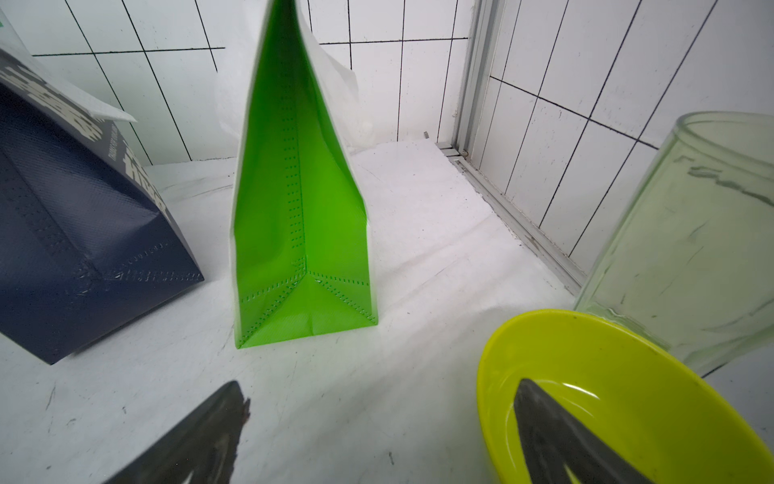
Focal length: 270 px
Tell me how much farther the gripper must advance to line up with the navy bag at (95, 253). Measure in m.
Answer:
0.083m
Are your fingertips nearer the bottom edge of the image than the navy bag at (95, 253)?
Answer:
yes
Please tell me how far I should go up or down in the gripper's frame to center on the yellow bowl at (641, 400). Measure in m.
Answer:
0.045m down
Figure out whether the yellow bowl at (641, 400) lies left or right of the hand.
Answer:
right
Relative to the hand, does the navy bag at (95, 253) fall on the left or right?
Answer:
left
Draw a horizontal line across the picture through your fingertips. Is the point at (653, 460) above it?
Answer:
no
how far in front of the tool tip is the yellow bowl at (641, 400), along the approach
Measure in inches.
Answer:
1.2in
